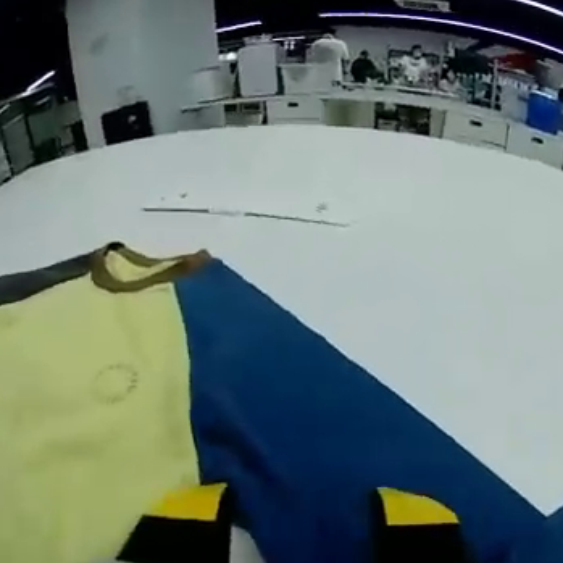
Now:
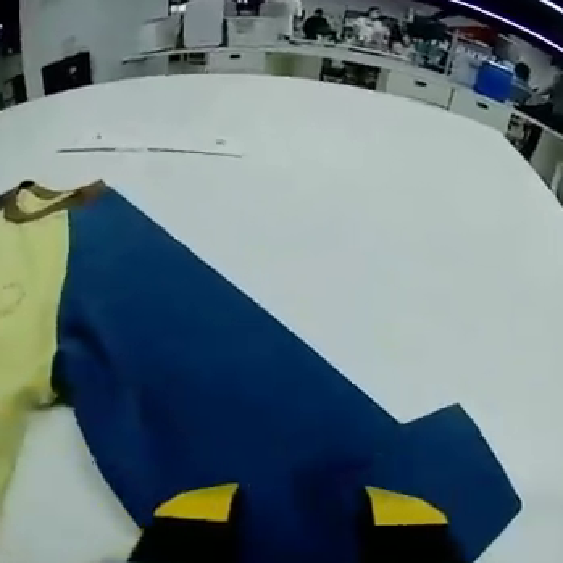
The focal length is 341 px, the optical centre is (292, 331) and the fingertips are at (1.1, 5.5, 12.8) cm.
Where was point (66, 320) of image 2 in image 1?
[203, 422]
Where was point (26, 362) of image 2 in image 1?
[156, 466]
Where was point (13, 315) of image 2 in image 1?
[125, 403]
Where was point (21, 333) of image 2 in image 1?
[141, 427]
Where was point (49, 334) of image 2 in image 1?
[181, 435]
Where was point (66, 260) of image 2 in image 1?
[186, 346]
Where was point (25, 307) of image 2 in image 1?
[139, 395]
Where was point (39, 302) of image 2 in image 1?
[157, 392]
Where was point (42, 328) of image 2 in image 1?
[169, 425]
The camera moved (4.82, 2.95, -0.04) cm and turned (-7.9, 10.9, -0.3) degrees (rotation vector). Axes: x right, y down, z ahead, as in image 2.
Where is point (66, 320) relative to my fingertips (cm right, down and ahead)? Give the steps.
Same point in image 1: (203, 422)
Lens distortion: too large to triangulate
Depth ≈ 16.4 cm
Right of the camera ≈ -12.9 cm
Down from the camera ≈ -0.7 cm
From the fingertips = (right, down, depth) - fingertips = (-12.9, -0.7, 16.4) - (1.1, 5.5, 12.8) = (-14.0, -6.2, 3.6) cm
Between the fingers? no
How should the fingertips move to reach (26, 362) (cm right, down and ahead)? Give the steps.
Same point in image 1: (156, 466)
Lens distortion: too large to triangulate
Depth ≈ 14.2 cm
Right of the camera ≈ -14.3 cm
Down from the camera ≈ 1.6 cm
From the fingertips = (right, down, depth) - fingertips = (-14.3, 1.6, 14.2) - (1.1, 5.5, 12.8) = (-15.4, -3.9, 1.4) cm
Between the fingers? no
